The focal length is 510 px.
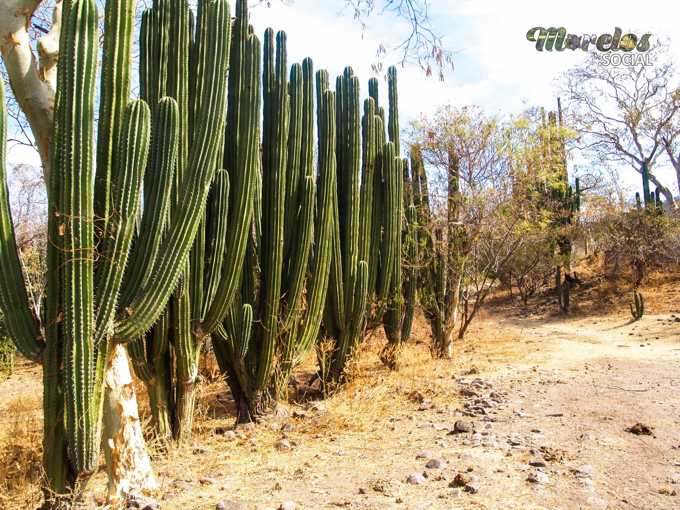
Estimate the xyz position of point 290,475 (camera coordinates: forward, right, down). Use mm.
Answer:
(3900, -382, 1698)

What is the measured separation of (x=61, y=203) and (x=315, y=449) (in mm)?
2927

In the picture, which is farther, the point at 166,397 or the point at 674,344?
the point at 674,344

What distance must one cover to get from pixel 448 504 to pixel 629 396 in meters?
3.62

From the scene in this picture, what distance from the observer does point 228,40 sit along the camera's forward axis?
4480mm

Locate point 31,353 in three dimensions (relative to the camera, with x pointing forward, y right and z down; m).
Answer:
(3.02, -1.84, 0.59)

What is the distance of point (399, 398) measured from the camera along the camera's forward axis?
600 centimetres

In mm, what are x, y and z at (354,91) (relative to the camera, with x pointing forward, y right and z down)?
(7305, 210, -2353)

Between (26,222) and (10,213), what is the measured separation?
10408mm

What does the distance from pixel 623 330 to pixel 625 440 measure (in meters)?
8.37

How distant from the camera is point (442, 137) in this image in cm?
1684

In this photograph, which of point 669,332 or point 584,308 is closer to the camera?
point 669,332

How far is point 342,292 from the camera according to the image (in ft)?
21.8

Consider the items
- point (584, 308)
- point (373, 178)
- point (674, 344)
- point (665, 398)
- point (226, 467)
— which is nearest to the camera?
point (226, 467)

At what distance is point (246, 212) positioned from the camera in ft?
16.0

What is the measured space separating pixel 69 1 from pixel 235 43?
238cm

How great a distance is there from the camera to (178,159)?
434 cm

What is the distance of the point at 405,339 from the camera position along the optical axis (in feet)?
27.6

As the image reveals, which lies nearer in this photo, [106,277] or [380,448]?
[106,277]

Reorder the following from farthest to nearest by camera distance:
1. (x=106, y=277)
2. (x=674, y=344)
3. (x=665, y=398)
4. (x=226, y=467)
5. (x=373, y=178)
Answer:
(x=674, y=344)
(x=373, y=178)
(x=665, y=398)
(x=226, y=467)
(x=106, y=277)

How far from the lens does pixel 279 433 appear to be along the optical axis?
5.05 meters

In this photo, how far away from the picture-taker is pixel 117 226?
10.6 feet

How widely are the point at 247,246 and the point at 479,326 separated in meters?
9.72
